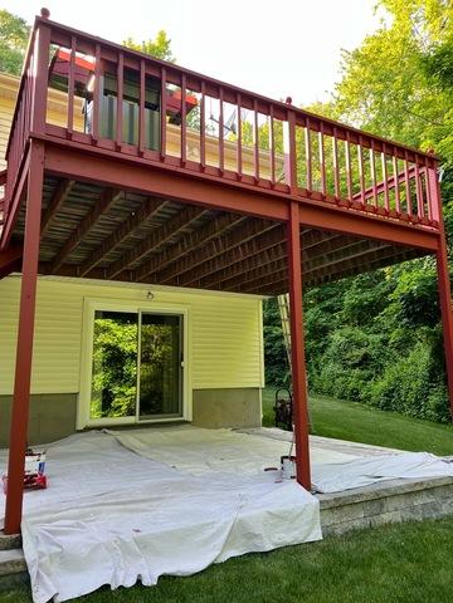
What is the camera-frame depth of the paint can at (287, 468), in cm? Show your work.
Opposite edges: (288, 455), (288, 479)
Physical span across the line of sight ≈ 21.3 cm
Span in pixels = 479 - 455 = 24 px
Focal length ≈ 450 px
Distance = focal length · physical span / span in pixels = 450 · 21.3 / 24 = 399.4 cm
